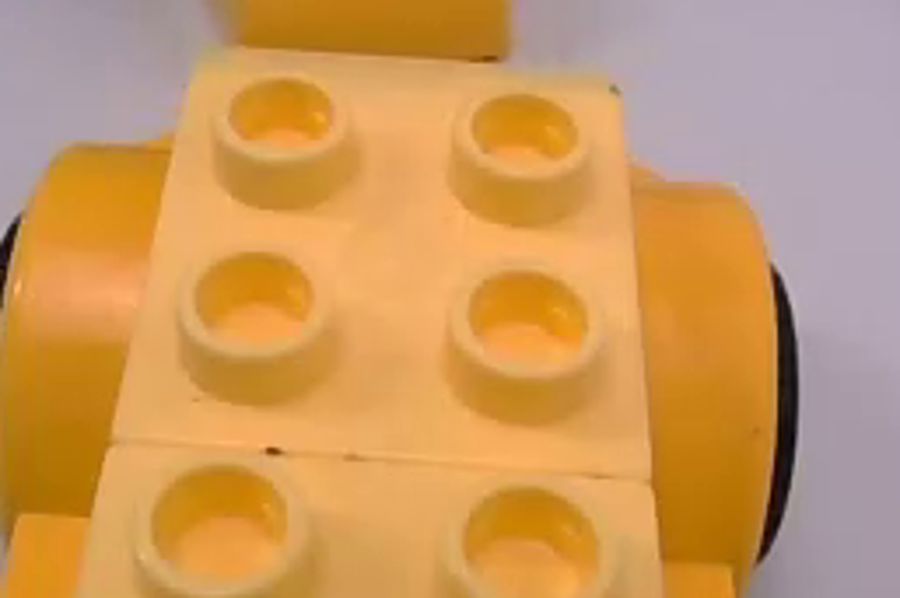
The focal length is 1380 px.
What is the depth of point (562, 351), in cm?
8.5
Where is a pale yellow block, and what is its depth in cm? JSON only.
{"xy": [355, 201], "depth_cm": 9.0}
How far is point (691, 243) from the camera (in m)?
0.098
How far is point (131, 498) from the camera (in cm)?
7.6
